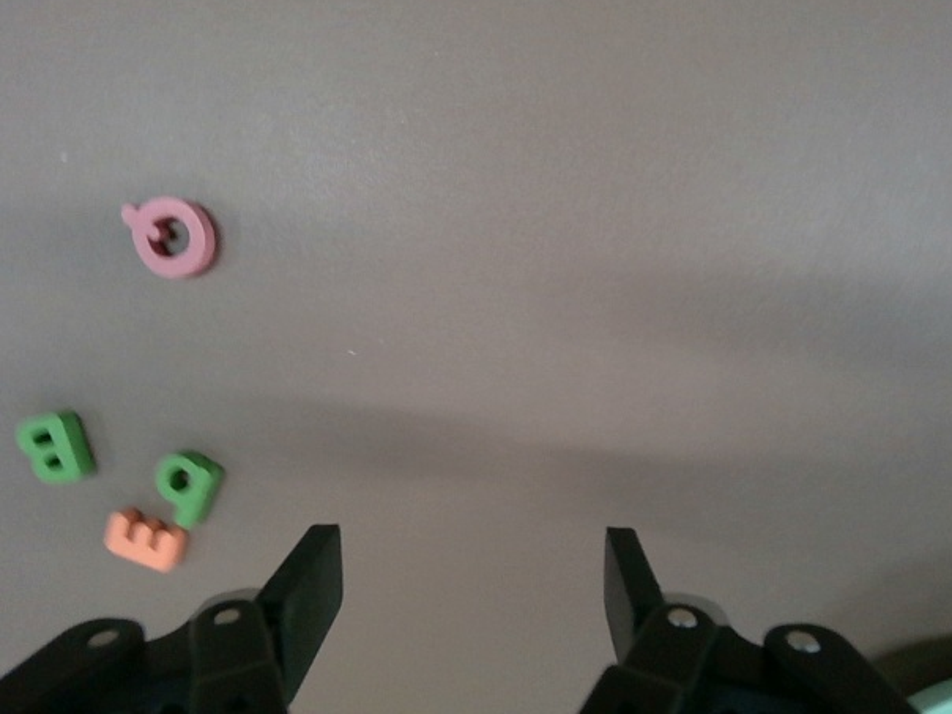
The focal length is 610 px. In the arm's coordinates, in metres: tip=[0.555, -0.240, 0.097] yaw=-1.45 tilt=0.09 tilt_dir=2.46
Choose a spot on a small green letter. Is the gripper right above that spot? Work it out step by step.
Small green letter: at (54, 442)
Where the gripper would land: (501, 449)
Offset right in the image: about -0.202 m
Offset up in the image: about 0.003 m
Image right, in the arm's axes = (cos(yaw), sin(yaw)) = (cos(-1.45), sin(-1.45)) = (0.121, -0.993)
Image up, in the arm's axes = (-sin(yaw), cos(yaw)) = (0.993, 0.121)
Move = offset right * image right + offset up * image up = -0.202 * (0.121, -0.993) + 0.003 * (0.993, 0.121) = (-0.021, 0.201) m
Goal = tip + move = (0.555, -0.240) + (-0.021, 0.201) = (0.534, -0.039) m
Length of the move = sqrt((-0.021)^2 + 0.201^2) = 0.202 m
Lined up (within 0.02 m)? 0.202 >= 0.02, so no
